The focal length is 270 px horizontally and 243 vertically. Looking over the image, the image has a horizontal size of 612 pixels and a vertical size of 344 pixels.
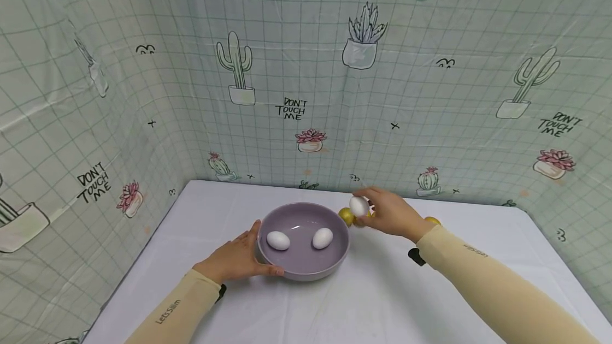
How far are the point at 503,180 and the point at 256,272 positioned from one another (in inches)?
28.72

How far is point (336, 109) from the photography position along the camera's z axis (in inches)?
24.98

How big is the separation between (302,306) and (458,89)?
23.82 inches

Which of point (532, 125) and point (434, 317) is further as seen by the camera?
point (532, 125)

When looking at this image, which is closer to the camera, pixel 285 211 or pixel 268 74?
pixel 268 74

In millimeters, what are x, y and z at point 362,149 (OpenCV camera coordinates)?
(150, -67, 723)

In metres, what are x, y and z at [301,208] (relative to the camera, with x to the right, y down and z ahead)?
(-0.010, 0.096, 0.635)

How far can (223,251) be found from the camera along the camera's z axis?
1.644 feet

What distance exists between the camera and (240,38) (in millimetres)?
514

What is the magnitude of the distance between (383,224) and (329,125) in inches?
11.96

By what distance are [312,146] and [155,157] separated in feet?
1.283

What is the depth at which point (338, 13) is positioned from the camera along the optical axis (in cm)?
48.5

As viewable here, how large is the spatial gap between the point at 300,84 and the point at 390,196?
1.057 ft

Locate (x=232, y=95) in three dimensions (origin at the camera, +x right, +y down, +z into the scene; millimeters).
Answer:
(-165, -193, 601)

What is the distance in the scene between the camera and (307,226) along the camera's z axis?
2.100ft

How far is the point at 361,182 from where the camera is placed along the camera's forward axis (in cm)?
80.8

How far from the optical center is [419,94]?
1.968 feet

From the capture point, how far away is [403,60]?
54.7 centimetres

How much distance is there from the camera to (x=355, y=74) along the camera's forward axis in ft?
1.869

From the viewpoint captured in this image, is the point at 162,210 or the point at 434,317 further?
the point at 162,210

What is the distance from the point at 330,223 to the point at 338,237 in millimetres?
39
